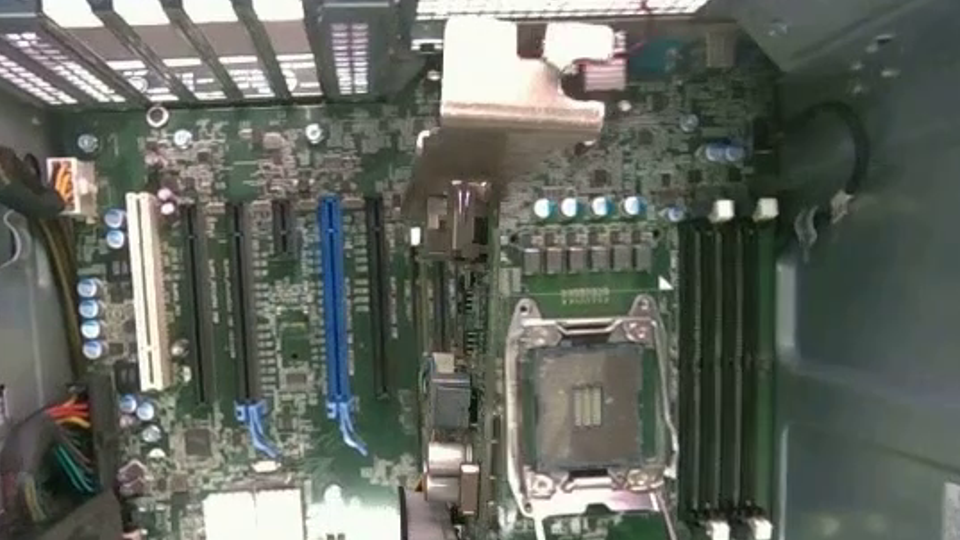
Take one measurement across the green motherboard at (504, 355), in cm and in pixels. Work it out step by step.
Actual size ≈ 31.0 cm
Endpoints: (102, 355), (771, 355)
Apparent size = 771 − 102 = 669 px
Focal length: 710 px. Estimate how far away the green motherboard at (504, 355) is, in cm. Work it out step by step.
Depth = focal length × actual size / apparent size = 710 × 31.0 / 669 = 32.9 cm
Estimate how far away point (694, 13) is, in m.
0.278
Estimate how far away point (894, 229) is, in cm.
25.2
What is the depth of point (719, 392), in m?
0.331
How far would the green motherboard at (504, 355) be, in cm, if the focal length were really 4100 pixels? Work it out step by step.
Depth = focal length × actual size / apparent size = 4100 × 31.0 / 669 = 190.0 cm
